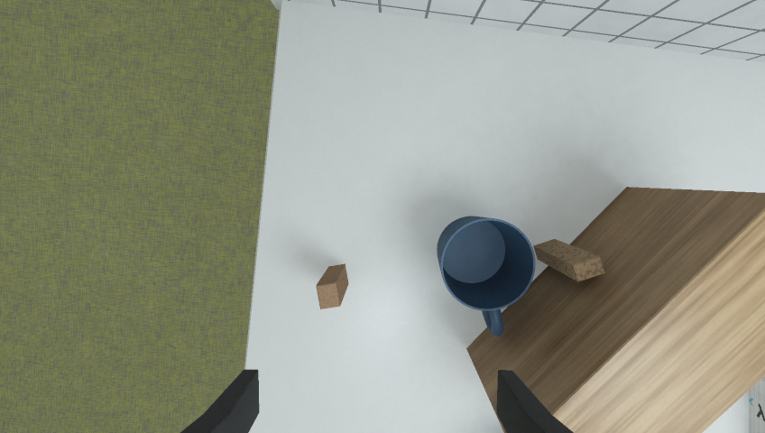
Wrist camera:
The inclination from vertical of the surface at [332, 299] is 89 degrees.
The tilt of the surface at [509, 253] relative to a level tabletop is 85 degrees.
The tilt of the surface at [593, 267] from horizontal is 0 degrees.
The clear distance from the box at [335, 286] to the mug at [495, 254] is 85 millimetres.
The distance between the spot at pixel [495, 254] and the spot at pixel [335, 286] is 159 millimetres.
